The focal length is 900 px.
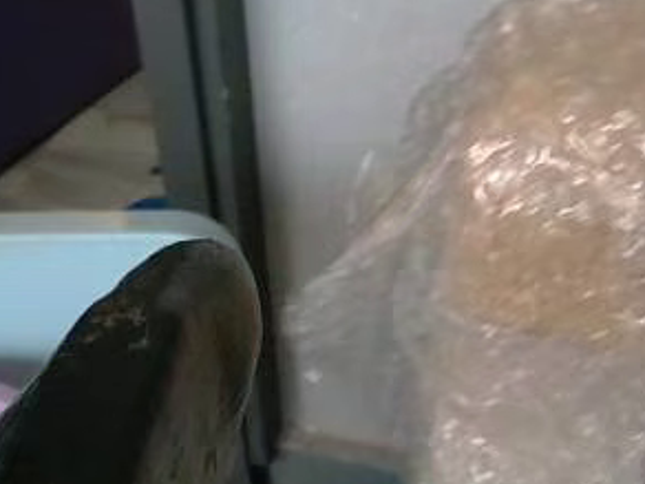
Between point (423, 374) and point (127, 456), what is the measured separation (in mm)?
167

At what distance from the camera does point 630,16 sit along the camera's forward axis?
185mm

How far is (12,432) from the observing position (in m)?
0.068

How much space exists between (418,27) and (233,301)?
69.7 cm

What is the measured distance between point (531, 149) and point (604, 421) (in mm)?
64

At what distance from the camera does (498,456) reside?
0.217 meters

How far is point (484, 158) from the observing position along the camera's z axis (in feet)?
0.631

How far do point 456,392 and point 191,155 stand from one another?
26.01 inches

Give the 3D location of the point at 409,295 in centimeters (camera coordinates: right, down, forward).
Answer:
(2.2, 1.3, 22.0)

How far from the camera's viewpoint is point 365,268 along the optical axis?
224mm

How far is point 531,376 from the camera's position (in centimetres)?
20.3

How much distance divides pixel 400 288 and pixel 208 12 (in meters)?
0.603

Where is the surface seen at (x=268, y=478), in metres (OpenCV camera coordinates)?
(-0.063, 0.283, 1.089)

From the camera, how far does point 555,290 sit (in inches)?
7.50

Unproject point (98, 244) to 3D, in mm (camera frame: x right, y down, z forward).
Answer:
(-115, 1, 478)

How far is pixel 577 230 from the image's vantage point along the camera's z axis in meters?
0.185

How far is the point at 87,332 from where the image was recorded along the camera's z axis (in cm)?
8.0

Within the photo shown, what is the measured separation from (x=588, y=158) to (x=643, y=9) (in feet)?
0.114
